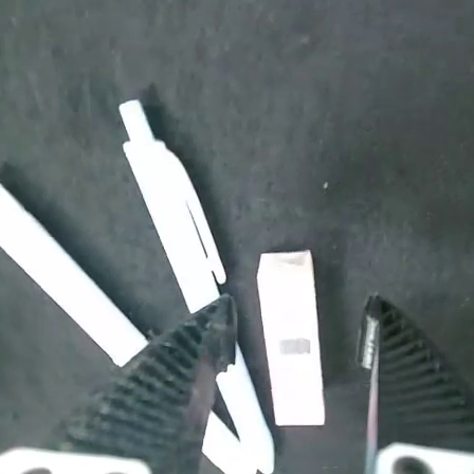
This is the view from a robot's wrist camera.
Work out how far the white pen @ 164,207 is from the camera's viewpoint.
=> The white pen @ 164,207 sits about 6 inches away.
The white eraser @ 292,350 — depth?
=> Around 6 inches.
